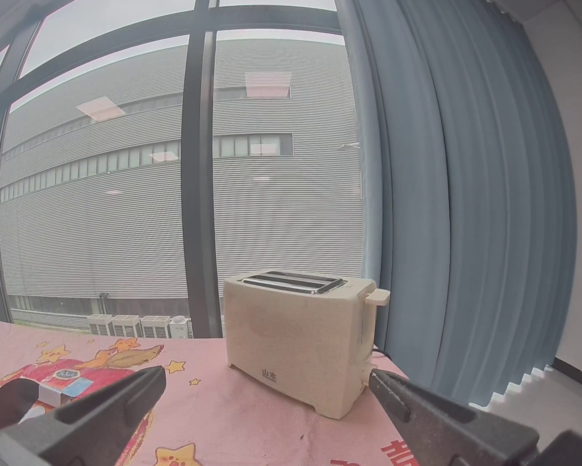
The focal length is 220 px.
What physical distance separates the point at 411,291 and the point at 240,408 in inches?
21.84

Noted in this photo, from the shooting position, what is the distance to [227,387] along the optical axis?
27.2 centimetres

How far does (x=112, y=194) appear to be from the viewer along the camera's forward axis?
0.772m

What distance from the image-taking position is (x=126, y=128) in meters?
0.771

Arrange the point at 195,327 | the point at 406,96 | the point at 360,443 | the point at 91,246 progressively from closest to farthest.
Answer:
the point at 360,443
the point at 406,96
the point at 195,327
the point at 91,246

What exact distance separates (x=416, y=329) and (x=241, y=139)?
88.9 centimetres

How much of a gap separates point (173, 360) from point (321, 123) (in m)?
0.913

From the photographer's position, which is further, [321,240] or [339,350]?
[321,240]

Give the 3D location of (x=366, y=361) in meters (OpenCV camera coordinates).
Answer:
(0.104, 0.166, 0.253)

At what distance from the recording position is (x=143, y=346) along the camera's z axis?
0.363 meters

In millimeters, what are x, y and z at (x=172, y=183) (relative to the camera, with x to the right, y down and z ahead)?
(-471, -210, 809)

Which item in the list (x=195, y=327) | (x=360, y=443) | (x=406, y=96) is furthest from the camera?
(x=195, y=327)

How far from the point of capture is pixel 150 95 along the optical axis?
0.781m

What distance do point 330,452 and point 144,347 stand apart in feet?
1.335

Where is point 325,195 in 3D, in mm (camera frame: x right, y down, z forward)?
(134, -146, 851)

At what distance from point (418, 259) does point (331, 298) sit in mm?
473

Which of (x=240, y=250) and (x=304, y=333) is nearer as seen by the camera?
(x=304, y=333)

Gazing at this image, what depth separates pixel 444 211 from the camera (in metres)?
0.552

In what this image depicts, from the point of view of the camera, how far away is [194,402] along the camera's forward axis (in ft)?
0.760

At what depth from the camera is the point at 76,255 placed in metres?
0.750

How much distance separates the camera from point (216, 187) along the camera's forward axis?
31.41 inches

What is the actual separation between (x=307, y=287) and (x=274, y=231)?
0.560 m

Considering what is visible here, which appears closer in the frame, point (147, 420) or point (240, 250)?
point (147, 420)
